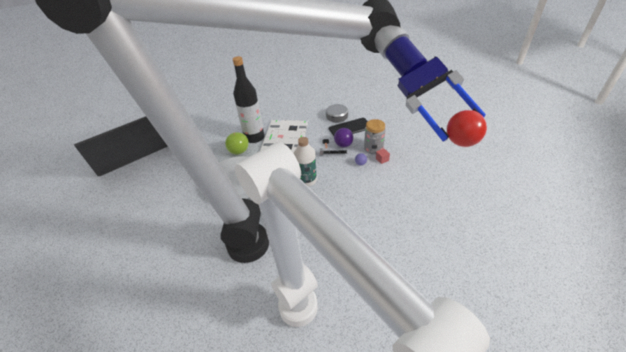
Q1. Depth to the spot at (305, 171), please.
A1. 100.4 centimetres

Q2. distance from camera to the cube at (382, 156)?
A2. 108.4 centimetres

Q3. Does the bottle at (247, 104) lie beyond 200 centimetres of the camera? Write 1 for yes and 0 for no.
A3. 0

Q4. The laptop at (121, 146) is how far from the camera?
A4. 108.4 centimetres

Q5. Compute the norm of the vector from the spot at (423, 13) to the bottle at (247, 104).
A5. 151.3 centimetres

Q6. Relative to the camera, is the jar at (374, 135) farther off than the spot at (144, 30)? Write 1 for yes and 0 for no.
A6. 0

Q7. The spot at (362, 168) — depth?
A7. 109.3 centimetres

Q8. What's the distance to the spot at (572, 277) from the camera position?
A8. 78.4 centimetres

